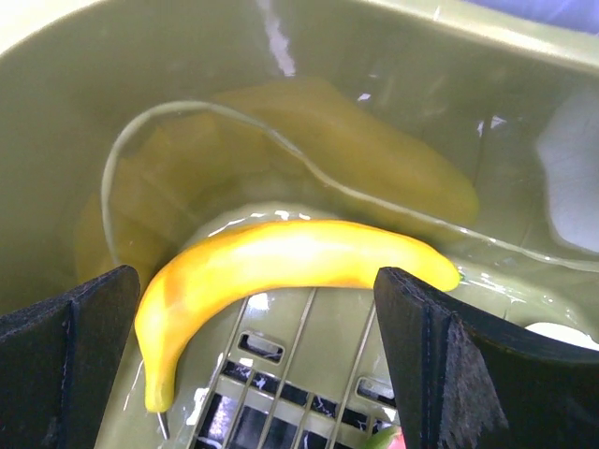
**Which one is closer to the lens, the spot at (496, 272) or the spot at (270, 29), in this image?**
The spot at (270, 29)

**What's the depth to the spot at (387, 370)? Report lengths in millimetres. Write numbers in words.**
Two hundred eight millimetres

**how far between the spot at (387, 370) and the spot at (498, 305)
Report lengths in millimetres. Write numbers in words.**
Sixty-six millimetres

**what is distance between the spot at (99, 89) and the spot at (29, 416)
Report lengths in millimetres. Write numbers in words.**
Seventy-nine millimetres

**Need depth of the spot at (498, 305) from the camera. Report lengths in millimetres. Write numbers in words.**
Two hundred twelve millimetres

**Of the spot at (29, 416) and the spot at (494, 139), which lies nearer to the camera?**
The spot at (29, 416)

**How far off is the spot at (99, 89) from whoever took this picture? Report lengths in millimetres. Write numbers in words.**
One hundred four millimetres

